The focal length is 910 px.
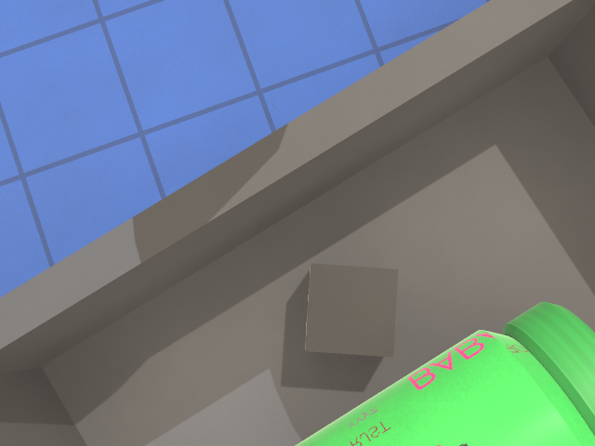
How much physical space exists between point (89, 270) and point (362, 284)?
0.08 metres

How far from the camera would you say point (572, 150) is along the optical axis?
0.28 m

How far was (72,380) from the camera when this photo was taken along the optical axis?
270 millimetres

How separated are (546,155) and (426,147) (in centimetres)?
3.7

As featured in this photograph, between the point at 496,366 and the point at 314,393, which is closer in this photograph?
the point at 496,366

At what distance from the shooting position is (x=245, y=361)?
271 mm

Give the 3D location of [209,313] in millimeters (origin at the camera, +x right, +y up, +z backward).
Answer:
(-26, -27, -272)

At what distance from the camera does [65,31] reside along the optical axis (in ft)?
0.94

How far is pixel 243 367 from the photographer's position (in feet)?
0.89

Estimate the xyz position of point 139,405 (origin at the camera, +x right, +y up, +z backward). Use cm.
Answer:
(-4.7, -5.4, -26.9)

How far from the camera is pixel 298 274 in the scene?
274 mm

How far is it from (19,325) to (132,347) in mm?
73

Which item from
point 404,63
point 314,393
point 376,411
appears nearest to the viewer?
point 404,63

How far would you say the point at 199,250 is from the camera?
23.6 cm

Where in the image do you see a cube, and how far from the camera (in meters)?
(351, 309), 0.248 meters

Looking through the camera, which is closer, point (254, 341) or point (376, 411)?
point (376, 411)

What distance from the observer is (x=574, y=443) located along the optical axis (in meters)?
0.21

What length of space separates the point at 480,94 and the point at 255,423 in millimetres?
118
